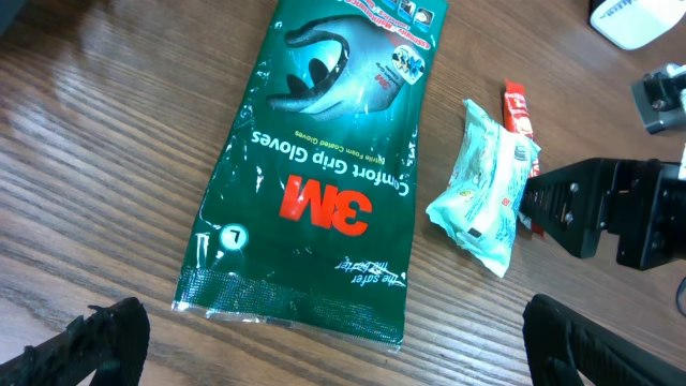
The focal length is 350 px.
what's the side-to-side gap from the fingers to the teal packet seen at (296, 263)
Measure in cm.
left 2.8 cm

Where along the depth axis is the teal packet seen at (296, 263), counting from the camera? Measure in cm.
21.2 cm

